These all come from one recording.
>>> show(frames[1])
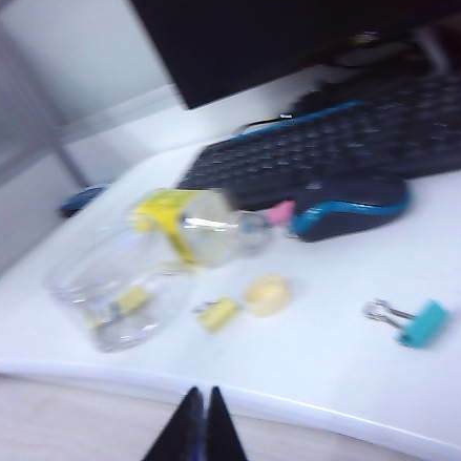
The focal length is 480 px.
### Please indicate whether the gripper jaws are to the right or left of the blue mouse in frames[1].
left

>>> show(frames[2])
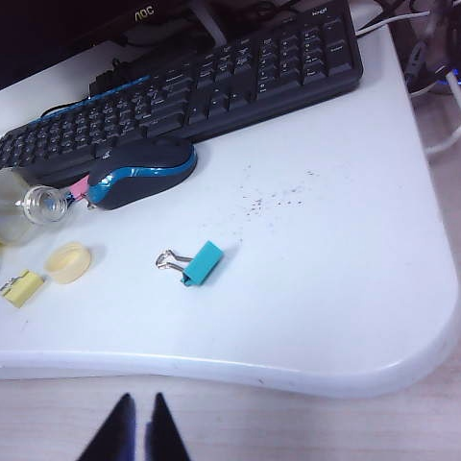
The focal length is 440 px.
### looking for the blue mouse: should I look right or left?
left

